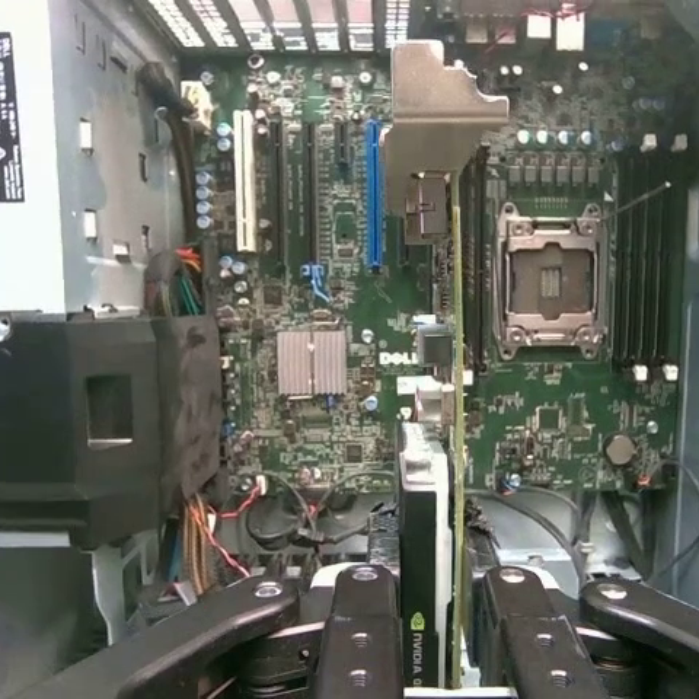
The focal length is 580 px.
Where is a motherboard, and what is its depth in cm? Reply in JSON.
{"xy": [331, 423], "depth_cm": 38.5}
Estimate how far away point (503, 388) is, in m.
0.39
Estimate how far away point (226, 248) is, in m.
0.37
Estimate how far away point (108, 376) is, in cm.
24.3
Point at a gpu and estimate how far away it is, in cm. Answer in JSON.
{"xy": [431, 481], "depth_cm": 12.7}
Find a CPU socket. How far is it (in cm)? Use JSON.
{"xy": [549, 281], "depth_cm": 37.8}
